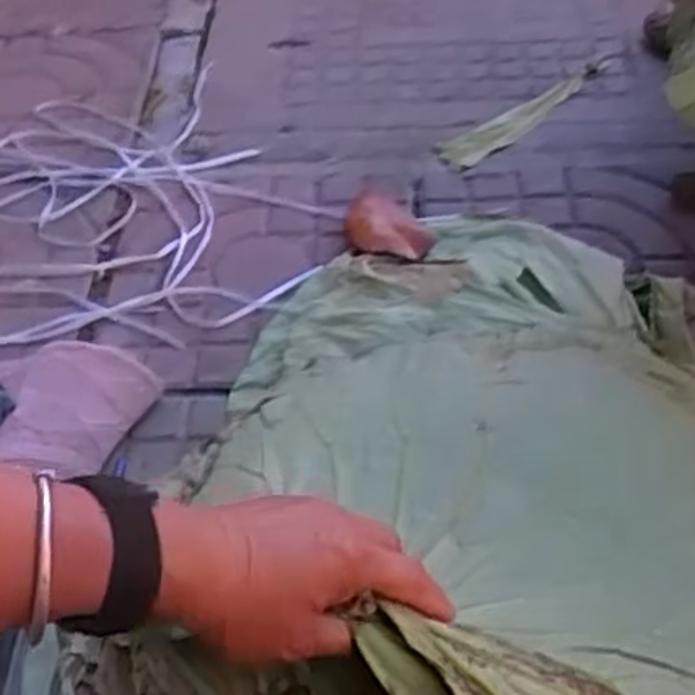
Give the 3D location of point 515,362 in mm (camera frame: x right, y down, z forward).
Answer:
(119, 10, 720)

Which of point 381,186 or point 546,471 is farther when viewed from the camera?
point 381,186

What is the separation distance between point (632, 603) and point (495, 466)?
119 millimetres

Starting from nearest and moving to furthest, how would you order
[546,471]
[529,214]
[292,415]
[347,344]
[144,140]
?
[546,471] < [292,415] < [347,344] < [529,214] < [144,140]

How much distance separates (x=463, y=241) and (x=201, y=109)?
0.411 m

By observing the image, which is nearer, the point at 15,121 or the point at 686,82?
the point at 686,82

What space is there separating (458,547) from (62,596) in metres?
0.271

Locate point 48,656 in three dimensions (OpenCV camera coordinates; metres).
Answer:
(-0.222, 0.230, 0.746)

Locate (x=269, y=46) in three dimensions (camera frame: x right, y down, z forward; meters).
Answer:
(-0.104, -0.401, 1.348)

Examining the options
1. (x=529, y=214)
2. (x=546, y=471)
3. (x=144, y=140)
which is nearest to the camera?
(x=546, y=471)

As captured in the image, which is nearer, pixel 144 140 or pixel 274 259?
pixel 274 259

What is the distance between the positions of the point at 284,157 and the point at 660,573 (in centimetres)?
73.4

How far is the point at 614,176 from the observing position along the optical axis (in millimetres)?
1071

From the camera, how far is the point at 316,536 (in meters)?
0.460

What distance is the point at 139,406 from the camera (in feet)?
2.914

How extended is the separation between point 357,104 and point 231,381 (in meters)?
0.458

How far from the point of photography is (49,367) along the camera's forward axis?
0.859 metres

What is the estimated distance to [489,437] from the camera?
0.659 meters

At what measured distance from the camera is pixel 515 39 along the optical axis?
124.3cm

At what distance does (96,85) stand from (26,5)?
254 mm

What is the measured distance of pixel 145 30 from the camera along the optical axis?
1.383 m

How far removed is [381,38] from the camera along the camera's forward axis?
131.4cm

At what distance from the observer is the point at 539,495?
61.3 centimetres
